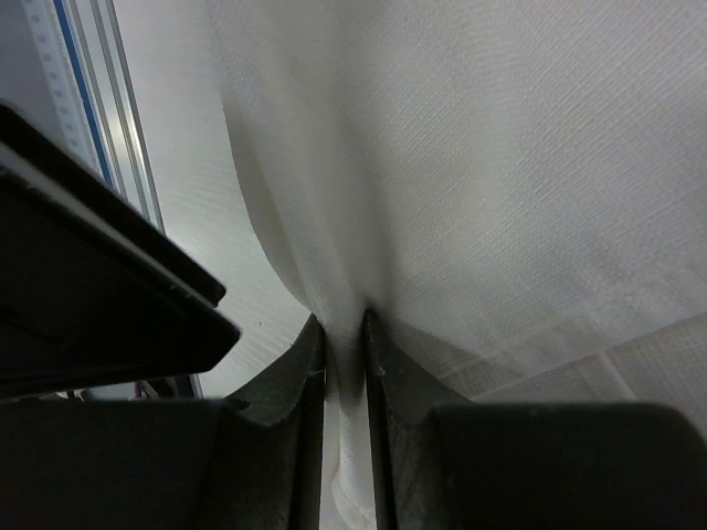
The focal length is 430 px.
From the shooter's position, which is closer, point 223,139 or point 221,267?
point 223,139

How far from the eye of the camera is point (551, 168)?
95 millimetres

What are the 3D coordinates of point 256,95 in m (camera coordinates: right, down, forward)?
(-0.029, -0.052, 0.131)

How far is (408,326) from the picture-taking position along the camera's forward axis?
5.57 inches

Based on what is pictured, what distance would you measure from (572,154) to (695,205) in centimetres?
2.4

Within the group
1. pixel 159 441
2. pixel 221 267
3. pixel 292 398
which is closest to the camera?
pixel 159 441

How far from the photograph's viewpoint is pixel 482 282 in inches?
4.61

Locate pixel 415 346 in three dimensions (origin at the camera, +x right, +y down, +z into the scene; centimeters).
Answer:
(2.1, 2.6, 14.2)

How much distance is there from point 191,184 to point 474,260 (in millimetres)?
153

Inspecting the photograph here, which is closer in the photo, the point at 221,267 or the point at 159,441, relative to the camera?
the point at 159,441

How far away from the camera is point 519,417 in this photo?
0.034m

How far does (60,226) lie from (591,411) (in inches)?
3.48

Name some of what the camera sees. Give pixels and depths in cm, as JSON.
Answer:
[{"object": "napkin", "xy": [497, 166], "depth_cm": 10.4}]

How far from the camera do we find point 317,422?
0.091 metres

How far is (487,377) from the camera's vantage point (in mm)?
126

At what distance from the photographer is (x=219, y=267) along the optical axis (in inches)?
8.87

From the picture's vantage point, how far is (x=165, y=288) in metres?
0.089

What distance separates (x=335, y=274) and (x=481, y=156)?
0.202 ft
